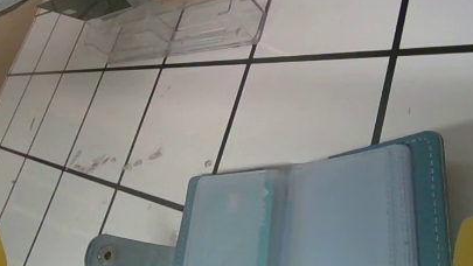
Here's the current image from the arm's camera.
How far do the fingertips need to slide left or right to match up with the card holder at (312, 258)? About 3.7 cm right, I think.
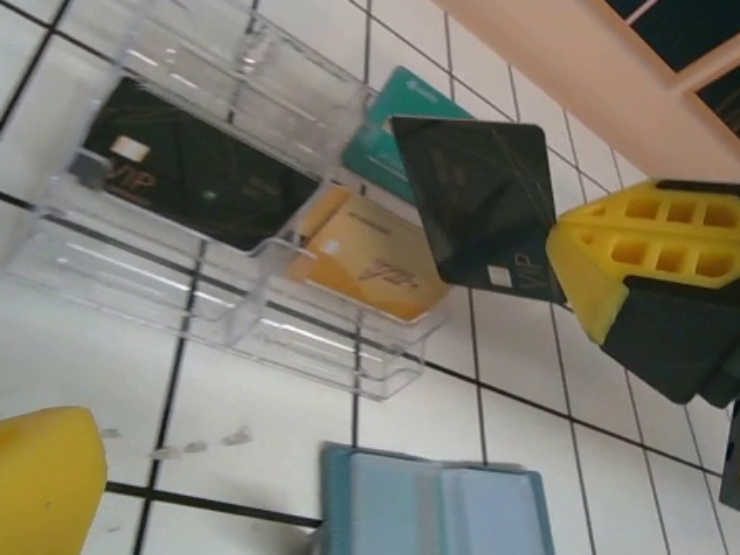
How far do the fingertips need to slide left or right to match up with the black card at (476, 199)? About 1.9 cm right, I think.
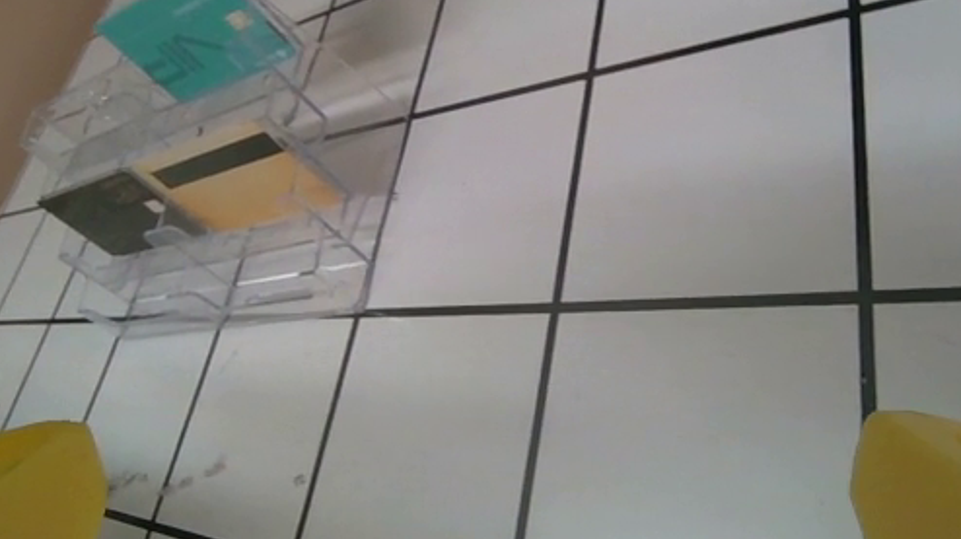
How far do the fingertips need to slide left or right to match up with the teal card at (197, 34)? About 11.7 cm left, I think.
